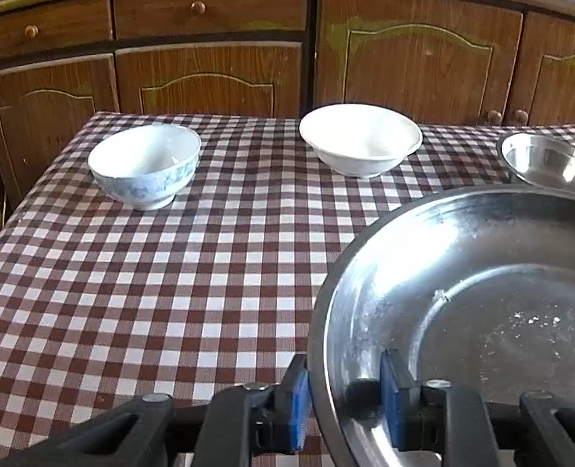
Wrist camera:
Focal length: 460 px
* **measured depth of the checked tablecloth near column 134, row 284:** 16.2 inches
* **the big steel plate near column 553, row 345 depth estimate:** 6.5 inches
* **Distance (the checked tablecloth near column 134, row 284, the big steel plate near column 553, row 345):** 14.0 inches
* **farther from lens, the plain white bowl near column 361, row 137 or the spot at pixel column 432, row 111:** the spot at pixel column 432, row 111
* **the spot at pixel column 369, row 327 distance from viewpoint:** 6.6 inches
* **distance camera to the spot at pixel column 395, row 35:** 29.4 inches
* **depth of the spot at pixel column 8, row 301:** 14.9 inches
